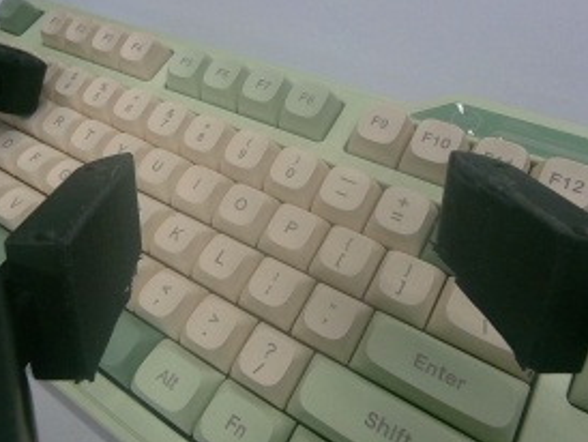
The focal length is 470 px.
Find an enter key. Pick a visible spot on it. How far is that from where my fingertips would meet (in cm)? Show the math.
Where the fingertips would meet: pixel (293, 222), depth ~ 11.2 cm
Enter key: pixel (445, 380), depth ~ 11.4 cm
Forward = object depth - fingertip depth = 11.4 - 11.2 = 0.2 cm
Right of the fingertips ~ 3.8 cm
Down from the fingertips ~ 3.9 cm
Straight-line distance = sqrt(forward**2 + right**2 + down**2) = sqrt(0.2**2 + 3.8**2 + 3.9**2) = 5.4 cm
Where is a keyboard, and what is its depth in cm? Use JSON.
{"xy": [303, 333], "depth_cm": 12.9}
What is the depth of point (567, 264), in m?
0.07
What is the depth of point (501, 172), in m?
0.09
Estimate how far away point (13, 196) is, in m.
0.18
